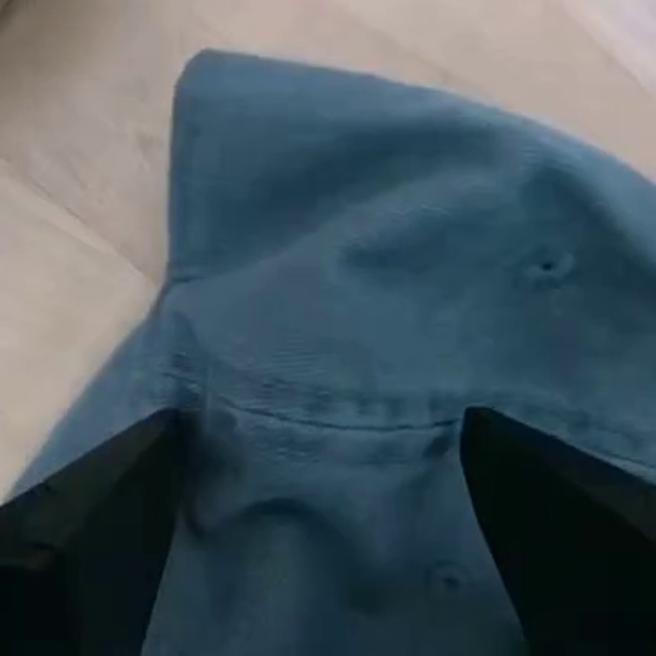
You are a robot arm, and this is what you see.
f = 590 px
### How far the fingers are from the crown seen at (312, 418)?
0.007 m

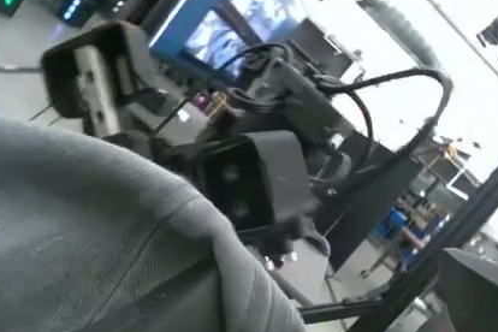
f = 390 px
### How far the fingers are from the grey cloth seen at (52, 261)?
0.073 m

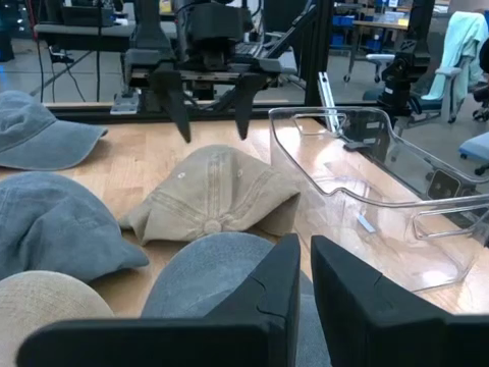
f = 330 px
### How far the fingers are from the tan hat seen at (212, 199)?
0.257 m

